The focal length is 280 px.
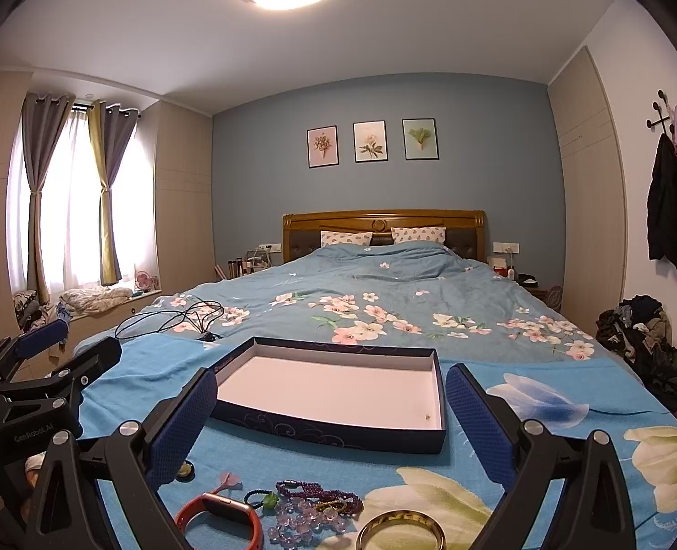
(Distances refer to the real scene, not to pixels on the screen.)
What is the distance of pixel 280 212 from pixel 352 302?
6.464ft

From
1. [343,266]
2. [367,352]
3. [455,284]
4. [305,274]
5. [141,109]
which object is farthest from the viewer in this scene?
[141,109]

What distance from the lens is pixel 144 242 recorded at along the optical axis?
2229mm

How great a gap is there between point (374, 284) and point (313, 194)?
1.582 metres

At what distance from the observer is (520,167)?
1986 millimetres

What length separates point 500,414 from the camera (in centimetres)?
7.0

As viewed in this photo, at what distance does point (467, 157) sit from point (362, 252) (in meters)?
1.279

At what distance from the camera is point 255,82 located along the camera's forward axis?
7.149 feet

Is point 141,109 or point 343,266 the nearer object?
point 343,266

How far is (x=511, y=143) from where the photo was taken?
1973 mm

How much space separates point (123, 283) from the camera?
6.837 feet

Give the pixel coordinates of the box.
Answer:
(329, 437)

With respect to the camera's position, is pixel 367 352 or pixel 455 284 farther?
pixel 455 284

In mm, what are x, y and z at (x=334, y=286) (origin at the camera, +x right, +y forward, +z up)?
(-17, 1123, -47)

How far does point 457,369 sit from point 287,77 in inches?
113.42

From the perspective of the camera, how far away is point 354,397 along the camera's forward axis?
0.329m

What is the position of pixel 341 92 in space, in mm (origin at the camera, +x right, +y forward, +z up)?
(46, 2328, 1773)

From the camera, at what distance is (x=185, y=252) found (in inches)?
100.65
